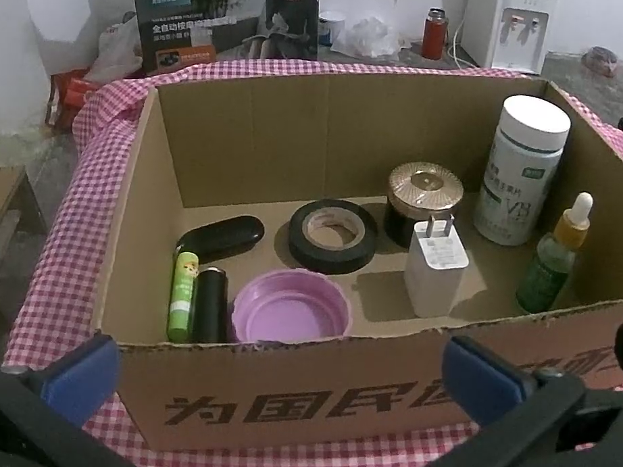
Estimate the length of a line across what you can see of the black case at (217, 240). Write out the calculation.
True span ≈ 6.6 cm
Opposite edges: (180, 251), (264, 228)
Span in the image = sqrt((264 - 180)^2 + (251 - 228)^2) = 87 px
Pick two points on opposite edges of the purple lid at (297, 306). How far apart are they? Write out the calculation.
True span ≈ 7.3 cm
Opposite edges: (234, 306), (349, 306)
Span in the image = 349 - 234 = 115 px
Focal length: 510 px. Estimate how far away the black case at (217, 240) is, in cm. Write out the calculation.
Distance from the camera = focal length * true span / span in the image = 510 * 6.6 / 87 = 38.7 cm
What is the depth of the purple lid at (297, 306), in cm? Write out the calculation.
Distance from the camera = focal length * true span / span in the image = 510 * 7.3 / 115 = 32.4 cm
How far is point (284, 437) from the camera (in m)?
0.255
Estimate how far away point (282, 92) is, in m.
0.362
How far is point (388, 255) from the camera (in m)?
0.378
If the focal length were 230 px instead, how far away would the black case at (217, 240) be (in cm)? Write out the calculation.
Distance from the camera = focal length * true span / span in the image = 230 * 6.6 / 87 = 17.4 cm
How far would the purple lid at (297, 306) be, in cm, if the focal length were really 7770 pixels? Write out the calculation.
Distance from the camera = focal length * true span / span in the image = 7770 * 7.3 / 115 = 493.2 cm
